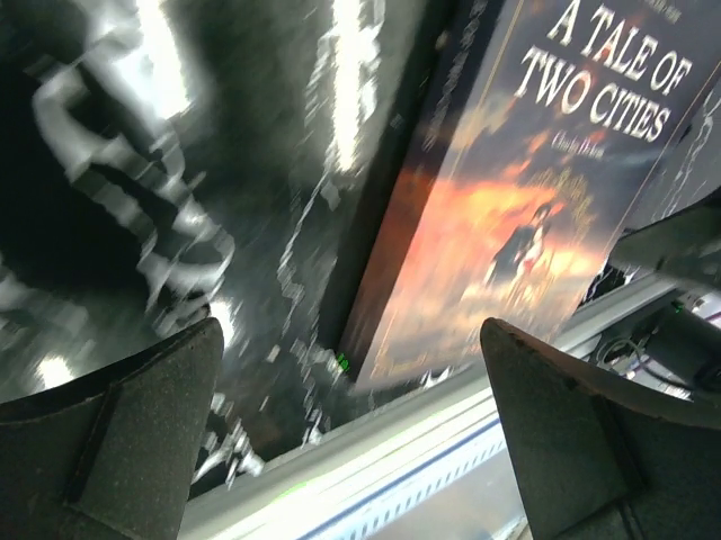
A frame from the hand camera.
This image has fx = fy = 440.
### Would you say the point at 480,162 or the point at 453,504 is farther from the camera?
the point at 453,504

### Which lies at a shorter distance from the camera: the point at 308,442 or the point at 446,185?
the point at 446,185

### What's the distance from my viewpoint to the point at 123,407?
approx. 8.5cm

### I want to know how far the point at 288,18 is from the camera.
approx. 11.5cm

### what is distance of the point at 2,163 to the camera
approx. 9.9cm

